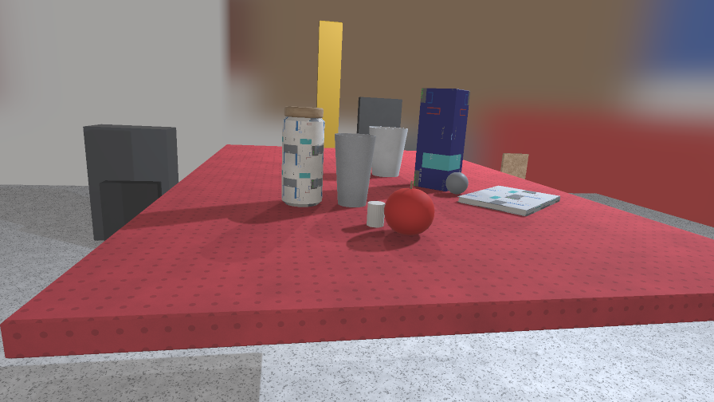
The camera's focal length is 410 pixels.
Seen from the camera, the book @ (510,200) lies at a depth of 71.9 cm.
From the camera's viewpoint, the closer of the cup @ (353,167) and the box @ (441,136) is the cup.
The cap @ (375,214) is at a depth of 54.6 cm.
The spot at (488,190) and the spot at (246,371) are 135.3 cm apart.
